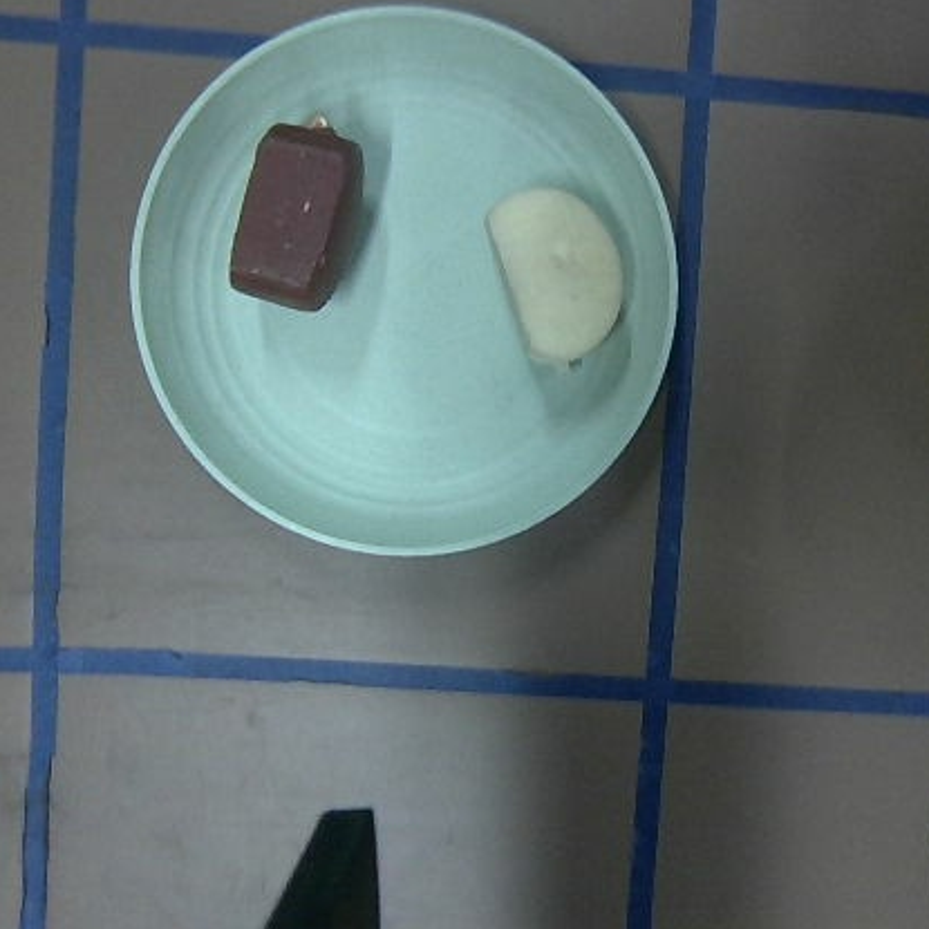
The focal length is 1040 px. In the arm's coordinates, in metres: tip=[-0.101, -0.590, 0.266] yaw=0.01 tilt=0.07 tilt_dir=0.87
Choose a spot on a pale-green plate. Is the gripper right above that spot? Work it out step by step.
Pale-green plate: pixel (390, 421)
Going straight down, the gripper lands at: (576, 577)
Offset right in the picture ~ -0.071 m
Offset up in the picture ~ 0.063 m
Picture right, in the arm's axes = (cos(yaw), sin(yaw)) = (cos(0.01), sin(0.01)) = (1.000, 0.010)
Picture up, in the arm's axes = (-sin(yaw), cos(yaw)) = (-0.010, 1.000)
Move = offset right * picture right + offset up * picture up = -0.071 * (1.000, 0.010) + 0.063 * (-0.010, 1.000) = (-0.072, 0.062) m
New position = tip + move = (-0.101, -0.590) + (-0.072, 0.062) = (-0.173, -0.528) m
Length of the move = sqrt((-0.072)**2 + 0.062**2) = 0.095 m
Lined up (within 0.02 m)? 0.095 >= 0.02, so no
